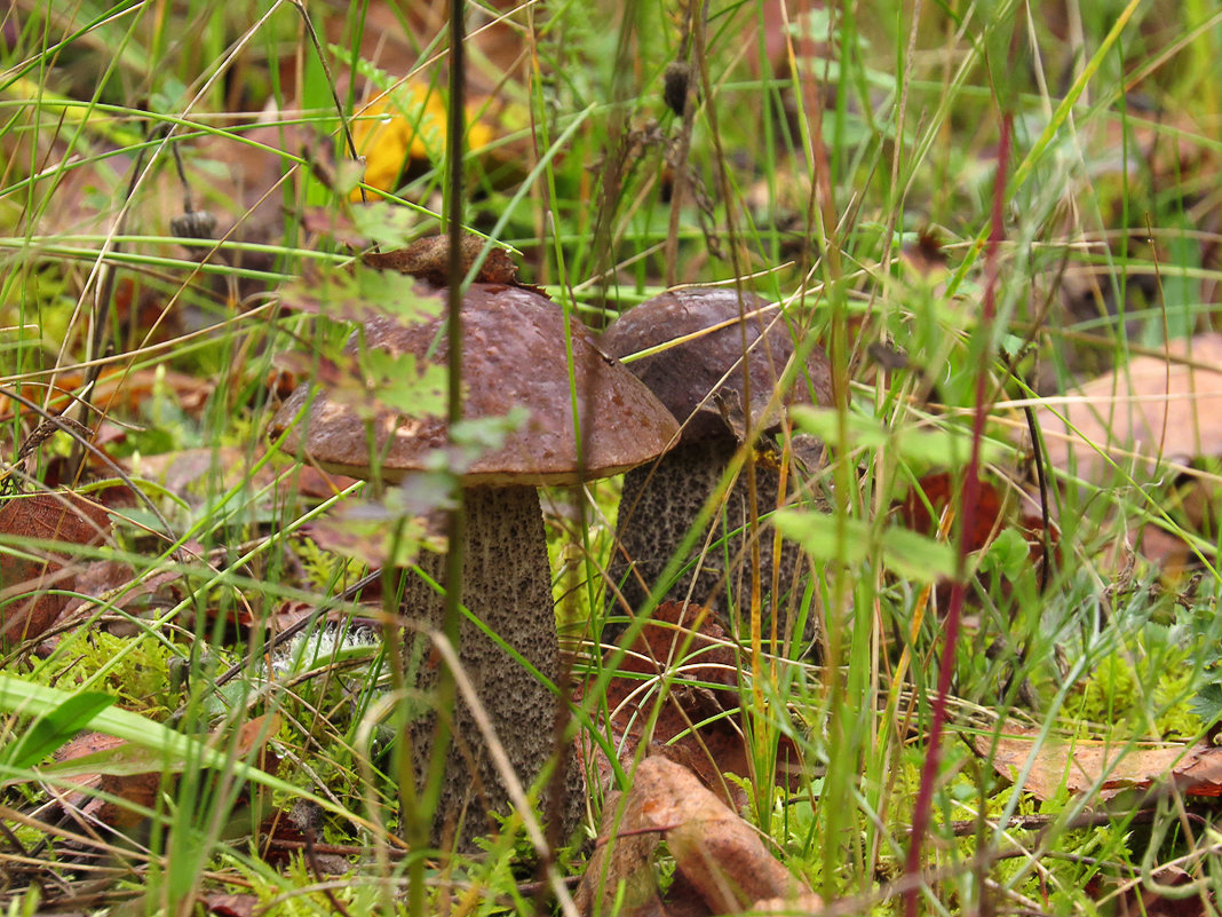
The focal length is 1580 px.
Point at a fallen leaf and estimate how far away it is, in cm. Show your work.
Position in the image: (437, 261)
Edge pixels: (362, 255), (517, 266)
Span in the image = sqrt((517 - 362)**2 + (266 - 255)**2) = 155 px
True span ~ 3.5 cm
Distance = focal length * true span / span in the image = 1580 * 3.5 / 155 = 35.7 cm
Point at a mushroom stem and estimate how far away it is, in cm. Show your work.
Position in the image: (489, 665)
Edge pixels: (484, 834), (501, 487)
Span in the image = sqrt((501 - 484)**2 + (834 - 487)**2) = 347 px
True span ~ 8.1 cm
Distance = focal length * true span / span in the image = 1580 * 8.1 / 347 = 36.9 cm
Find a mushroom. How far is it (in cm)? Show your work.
Position in the image: (498, 514)
Edge pixels: (468, 846), (498, 284)
Span in the image = sqrt((498 - 468)**2 + (846 - 284)**2) = 563 px
True span ~ 12.2 cm
Distance = focal length * true span / span in the image = 1580 * 12.2 / 563 = 34.2 cm
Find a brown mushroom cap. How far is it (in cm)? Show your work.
Position in the image: (496, 390)
Edge pixels: (279, 412), (652, 397)
Span in the image = sqrt((652 - 279)**2 + (412 - 397)**2) = 373 px
True span ~ 7.8 cm
Distance = focal length * true span / span in the image = 1580 * 7.8 / 373 = 33.0 cm
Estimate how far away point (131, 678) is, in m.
0.409
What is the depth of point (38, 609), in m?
0.392
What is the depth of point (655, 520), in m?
0.468
